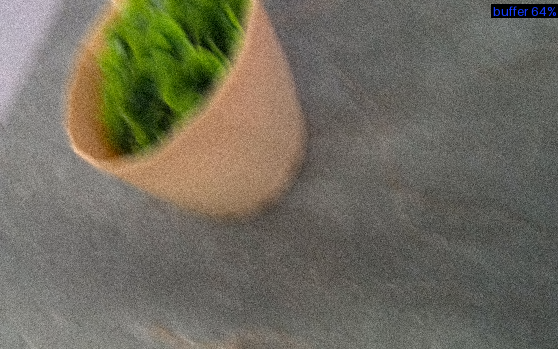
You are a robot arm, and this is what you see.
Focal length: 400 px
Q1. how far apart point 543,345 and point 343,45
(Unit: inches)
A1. 8.5 inches.

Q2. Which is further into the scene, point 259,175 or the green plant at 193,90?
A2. Point 259,175.

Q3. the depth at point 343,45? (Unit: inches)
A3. 13.2 inches.

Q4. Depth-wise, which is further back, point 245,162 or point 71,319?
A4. Point 71,319.

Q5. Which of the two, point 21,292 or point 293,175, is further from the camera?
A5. Point 21,292.

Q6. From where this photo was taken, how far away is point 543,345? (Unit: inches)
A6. 8.5 inches.

